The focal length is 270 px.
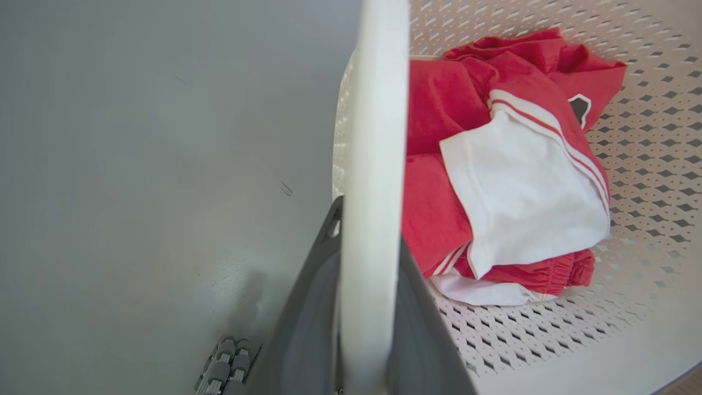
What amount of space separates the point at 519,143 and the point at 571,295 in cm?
12.1

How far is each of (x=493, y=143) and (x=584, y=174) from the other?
6.7 centimetres

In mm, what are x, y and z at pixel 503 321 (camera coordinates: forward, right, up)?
(176, 104, -90)

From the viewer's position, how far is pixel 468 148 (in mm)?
153

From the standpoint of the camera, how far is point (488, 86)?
15.8 cm

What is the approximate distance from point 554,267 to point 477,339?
7.0 centimetres

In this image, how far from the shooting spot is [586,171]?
0.532 feet

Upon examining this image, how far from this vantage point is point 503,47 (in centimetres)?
17.3

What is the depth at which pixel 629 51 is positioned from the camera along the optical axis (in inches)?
6.97

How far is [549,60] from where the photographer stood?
6.72 inches

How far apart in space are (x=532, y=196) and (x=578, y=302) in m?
0.088

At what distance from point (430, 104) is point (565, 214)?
11.7 cm

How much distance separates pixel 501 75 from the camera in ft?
0.526

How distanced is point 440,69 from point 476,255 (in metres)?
0.121

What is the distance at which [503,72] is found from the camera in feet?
0.530

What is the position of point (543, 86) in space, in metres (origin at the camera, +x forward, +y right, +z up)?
(0.160, 0.119, 0.062)

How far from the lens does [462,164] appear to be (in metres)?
0.155

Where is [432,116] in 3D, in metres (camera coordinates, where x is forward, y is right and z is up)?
(0.159, 0.050, 0.042)
